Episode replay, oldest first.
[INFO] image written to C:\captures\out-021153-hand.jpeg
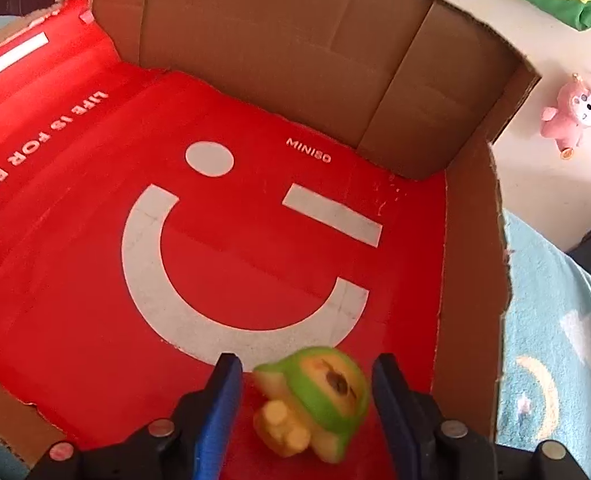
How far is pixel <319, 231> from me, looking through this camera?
Estimated at 0.21 m.
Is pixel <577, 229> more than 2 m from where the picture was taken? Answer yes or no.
No.
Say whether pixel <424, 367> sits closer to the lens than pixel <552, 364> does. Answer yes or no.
Yes.
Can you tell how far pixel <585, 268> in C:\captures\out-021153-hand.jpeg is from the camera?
0.90 m, roughly.
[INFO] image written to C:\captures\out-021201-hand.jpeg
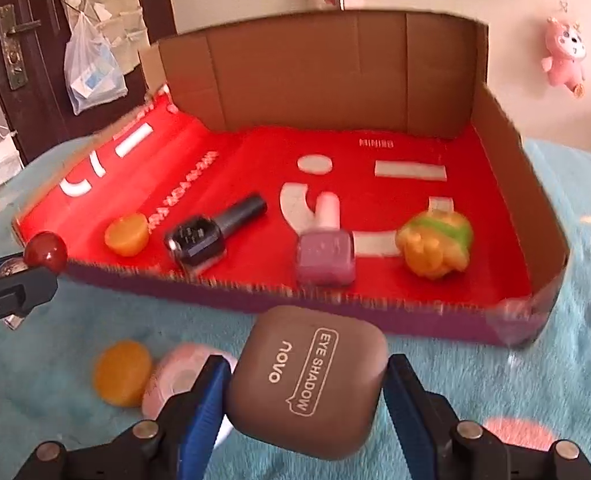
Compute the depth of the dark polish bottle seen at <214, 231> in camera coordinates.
0.22 m, roughly.
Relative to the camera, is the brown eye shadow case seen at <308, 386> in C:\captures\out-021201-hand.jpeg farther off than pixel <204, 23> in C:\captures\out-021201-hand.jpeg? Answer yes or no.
No.
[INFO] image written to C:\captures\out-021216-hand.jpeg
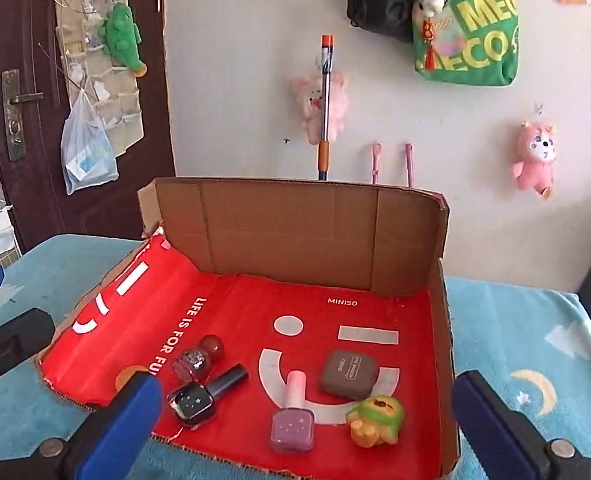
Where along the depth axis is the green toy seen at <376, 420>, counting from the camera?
0.23 m.
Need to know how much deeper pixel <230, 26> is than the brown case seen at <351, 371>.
Pixel <230, 26> is farther by 0.84 m.
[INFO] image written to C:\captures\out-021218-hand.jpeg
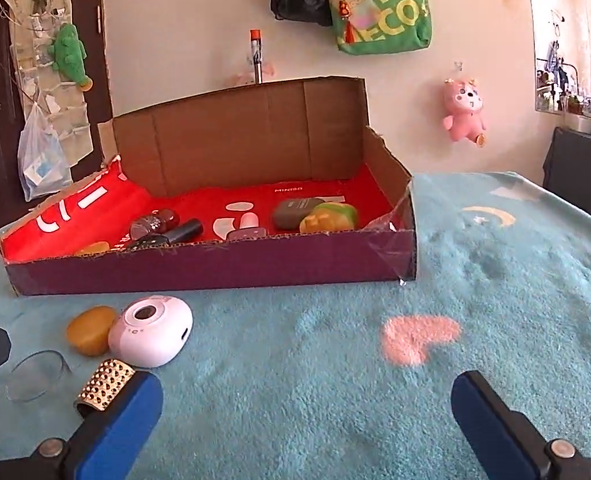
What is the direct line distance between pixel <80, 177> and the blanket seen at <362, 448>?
approx 1.38 m
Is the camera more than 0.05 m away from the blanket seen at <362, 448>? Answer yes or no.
Yes.
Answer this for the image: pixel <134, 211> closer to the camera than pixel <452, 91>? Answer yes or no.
Yes.
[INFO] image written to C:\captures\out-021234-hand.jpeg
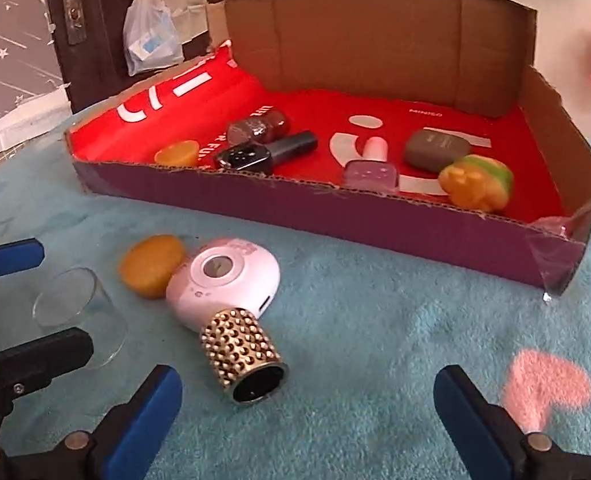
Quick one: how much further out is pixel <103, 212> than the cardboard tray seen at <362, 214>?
It's 0.08 m deeper.
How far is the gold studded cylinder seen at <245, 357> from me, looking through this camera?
About 0.11 m.
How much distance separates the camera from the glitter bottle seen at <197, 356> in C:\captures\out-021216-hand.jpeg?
0.30 m from the camera.
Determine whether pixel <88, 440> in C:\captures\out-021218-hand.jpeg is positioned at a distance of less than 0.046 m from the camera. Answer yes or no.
No.
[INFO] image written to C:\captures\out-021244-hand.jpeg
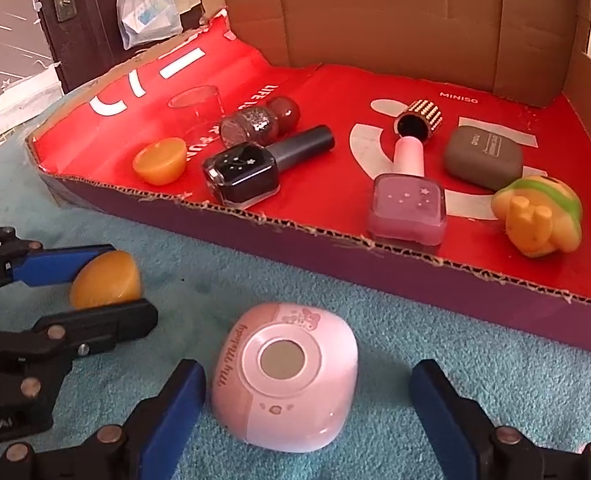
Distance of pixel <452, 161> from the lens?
0.18 m, roughly.
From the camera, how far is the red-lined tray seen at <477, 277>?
Somewhere near 0.09 m.
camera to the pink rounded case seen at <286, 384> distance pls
The pink rounded case seen at <286, 384> sits about 0.10 m away.
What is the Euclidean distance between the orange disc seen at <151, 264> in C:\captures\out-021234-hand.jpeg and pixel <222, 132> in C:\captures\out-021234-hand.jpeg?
~0.20 m
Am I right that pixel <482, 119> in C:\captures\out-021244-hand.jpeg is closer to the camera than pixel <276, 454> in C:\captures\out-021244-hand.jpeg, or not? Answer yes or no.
No.
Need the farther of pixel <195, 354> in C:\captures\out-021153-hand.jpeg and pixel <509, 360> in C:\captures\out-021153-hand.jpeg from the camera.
Pixel <509, 360> in C:\captures\out-021153-hand.jpeg sits farther back.
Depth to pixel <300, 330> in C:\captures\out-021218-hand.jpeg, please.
I'd estimate 0.19 m.
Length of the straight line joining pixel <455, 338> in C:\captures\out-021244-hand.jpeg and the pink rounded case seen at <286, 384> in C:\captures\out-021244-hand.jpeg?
Looks like 0.07 m.
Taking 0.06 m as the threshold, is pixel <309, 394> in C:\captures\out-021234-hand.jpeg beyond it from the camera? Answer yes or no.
Yes.
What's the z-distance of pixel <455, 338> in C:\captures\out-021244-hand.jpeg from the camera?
About 0.12 m from the camera.
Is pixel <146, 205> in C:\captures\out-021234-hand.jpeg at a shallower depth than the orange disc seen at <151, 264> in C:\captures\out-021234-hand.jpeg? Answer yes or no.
No.
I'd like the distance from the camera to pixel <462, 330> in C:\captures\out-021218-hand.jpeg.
About 0.17 m.
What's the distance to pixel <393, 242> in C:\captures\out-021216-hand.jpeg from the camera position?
Close to 0.38 m.
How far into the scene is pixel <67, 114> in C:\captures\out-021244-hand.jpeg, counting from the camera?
Depth: 0.20 m.
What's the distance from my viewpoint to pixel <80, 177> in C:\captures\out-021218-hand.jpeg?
1.15 m, roughly.
